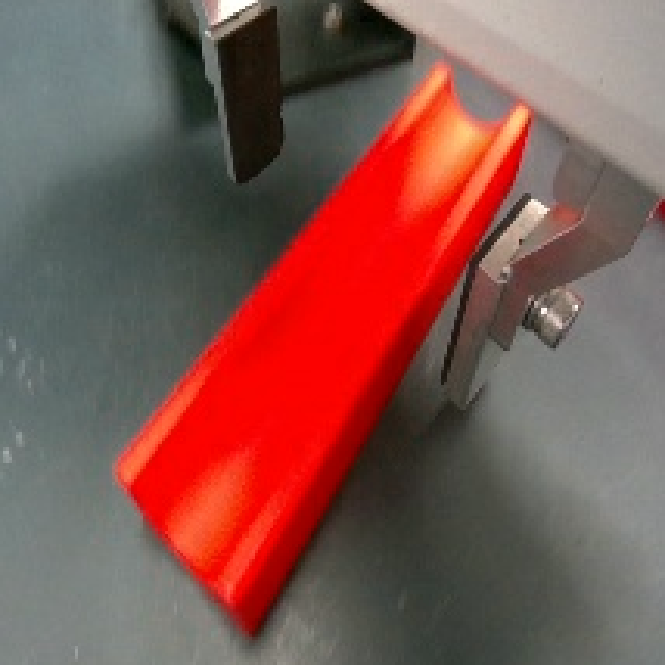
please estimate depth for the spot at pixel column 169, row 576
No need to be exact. 12 centimeters.
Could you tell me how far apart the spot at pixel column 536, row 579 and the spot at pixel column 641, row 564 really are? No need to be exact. 3 centimeters.
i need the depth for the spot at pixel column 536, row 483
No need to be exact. 13 centimeters.
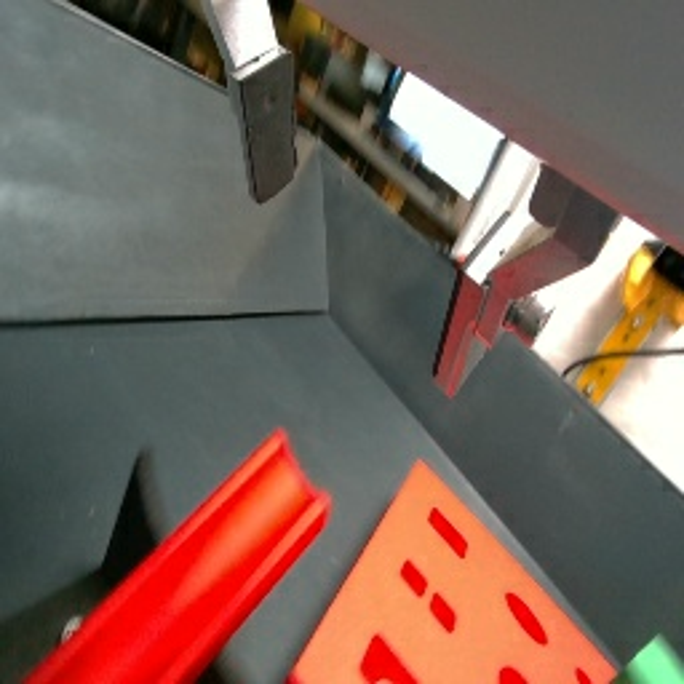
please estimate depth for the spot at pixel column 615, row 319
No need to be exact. 54 centimeters.
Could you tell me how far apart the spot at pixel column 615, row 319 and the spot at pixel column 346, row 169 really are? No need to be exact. 41 centimeters.
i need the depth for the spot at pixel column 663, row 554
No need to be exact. 44 centimeters.
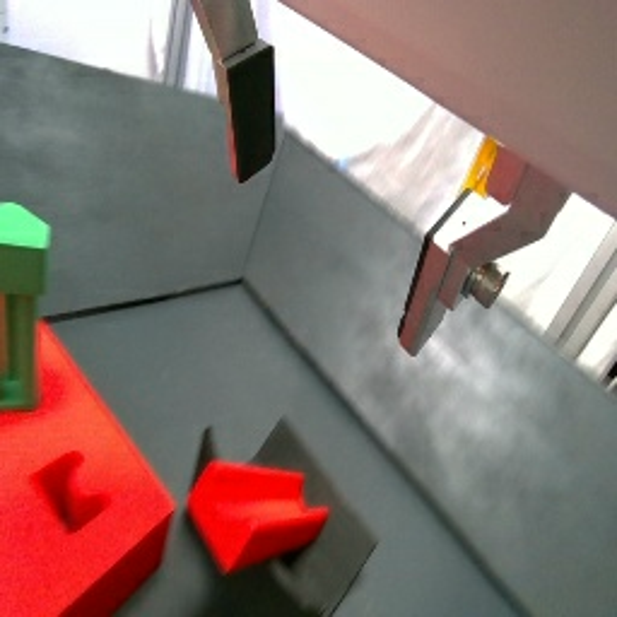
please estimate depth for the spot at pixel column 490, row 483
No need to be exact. 40 centimeters.
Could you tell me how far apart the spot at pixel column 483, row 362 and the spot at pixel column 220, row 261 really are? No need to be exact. 36 centimeters.
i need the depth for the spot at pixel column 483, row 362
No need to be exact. 45 centimeters.
